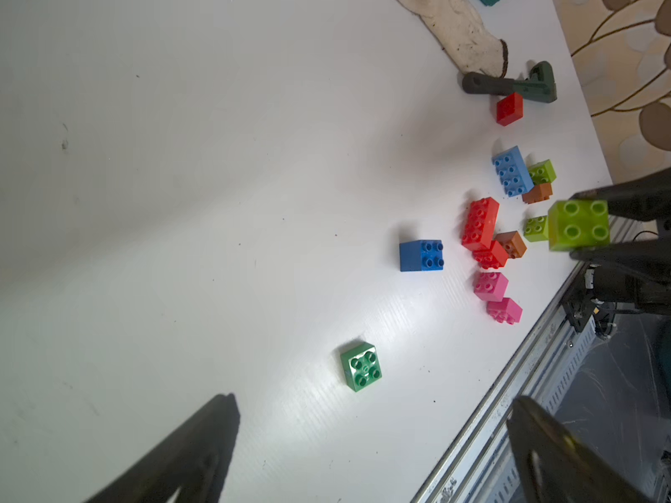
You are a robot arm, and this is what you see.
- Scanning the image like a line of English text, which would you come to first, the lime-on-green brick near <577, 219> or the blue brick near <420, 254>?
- the blue brick
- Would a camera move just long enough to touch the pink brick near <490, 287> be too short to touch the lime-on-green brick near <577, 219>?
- no
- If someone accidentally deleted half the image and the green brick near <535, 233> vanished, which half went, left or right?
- right
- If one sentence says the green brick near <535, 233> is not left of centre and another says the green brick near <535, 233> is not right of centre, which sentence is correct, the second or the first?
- the first
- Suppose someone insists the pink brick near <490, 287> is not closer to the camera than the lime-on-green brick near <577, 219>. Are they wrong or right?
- right
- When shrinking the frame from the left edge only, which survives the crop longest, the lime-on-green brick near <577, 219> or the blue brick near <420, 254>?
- the lime-on-green brick
